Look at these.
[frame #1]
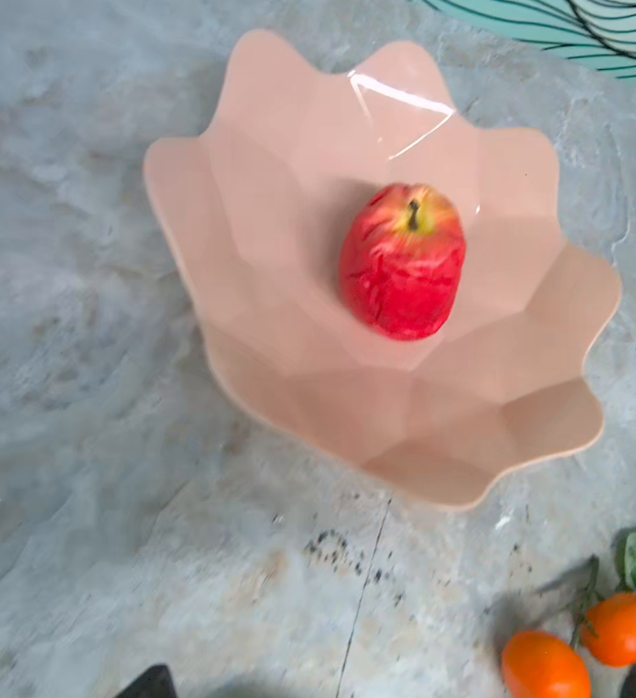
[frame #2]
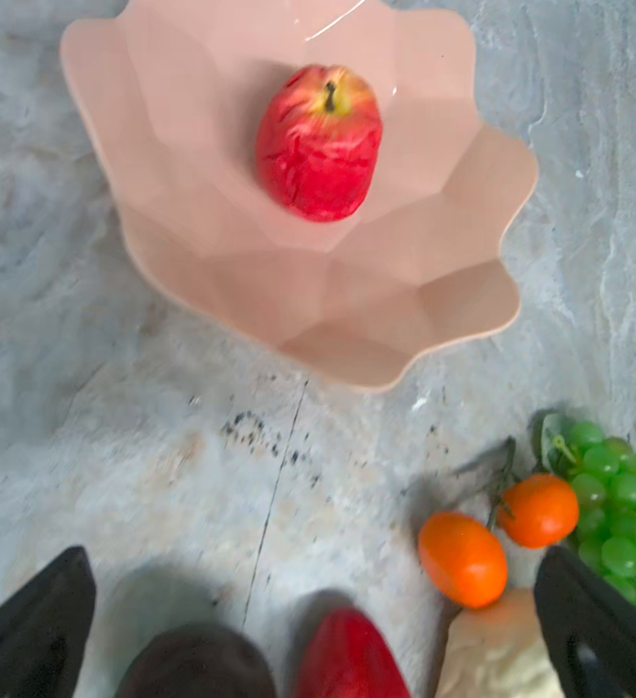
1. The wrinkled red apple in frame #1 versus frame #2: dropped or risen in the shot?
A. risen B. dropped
B. dropped
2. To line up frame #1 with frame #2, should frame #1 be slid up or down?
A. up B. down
A. up
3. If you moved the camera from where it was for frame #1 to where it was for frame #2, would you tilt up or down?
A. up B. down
B. down
